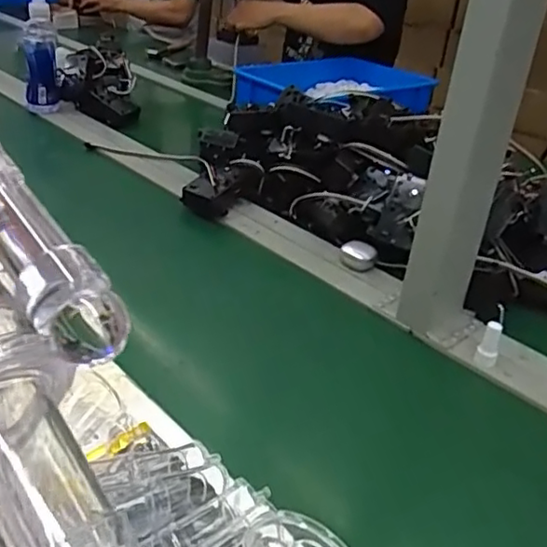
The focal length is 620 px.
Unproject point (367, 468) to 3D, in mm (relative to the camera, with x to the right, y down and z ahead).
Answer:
(103, 217, 767)

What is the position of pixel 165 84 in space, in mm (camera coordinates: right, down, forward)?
(-283, -497, 1565)

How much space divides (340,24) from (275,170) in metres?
0.703

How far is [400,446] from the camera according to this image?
0.755 meters

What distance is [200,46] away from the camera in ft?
5.045

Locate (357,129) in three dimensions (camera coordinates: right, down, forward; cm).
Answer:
(12.1, -20.9, 90.3)

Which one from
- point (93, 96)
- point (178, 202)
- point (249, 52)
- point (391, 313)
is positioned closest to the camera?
point (391, 313)

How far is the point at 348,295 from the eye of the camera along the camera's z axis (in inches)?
30.58

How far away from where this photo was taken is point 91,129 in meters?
1.204

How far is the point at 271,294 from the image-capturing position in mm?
802

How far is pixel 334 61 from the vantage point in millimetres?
1514

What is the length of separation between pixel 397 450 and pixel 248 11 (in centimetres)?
106.8

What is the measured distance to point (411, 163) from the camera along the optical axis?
86.9 cm

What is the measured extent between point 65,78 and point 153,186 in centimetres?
41.5

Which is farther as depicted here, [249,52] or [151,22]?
[151,22]

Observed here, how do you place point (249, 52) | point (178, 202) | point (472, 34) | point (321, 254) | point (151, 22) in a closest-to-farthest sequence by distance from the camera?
point (472, 34)
point (321, 254)
point (178, 202)
point (249, 52)
point (151, 22)

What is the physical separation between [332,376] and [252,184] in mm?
338

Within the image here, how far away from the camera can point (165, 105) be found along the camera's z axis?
159.9cm

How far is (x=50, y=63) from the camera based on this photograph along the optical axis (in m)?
1.192

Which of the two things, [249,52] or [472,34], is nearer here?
[472,34]

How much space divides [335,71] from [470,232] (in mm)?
927

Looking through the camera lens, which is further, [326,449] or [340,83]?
[340,83]

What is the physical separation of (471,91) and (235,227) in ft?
1.290
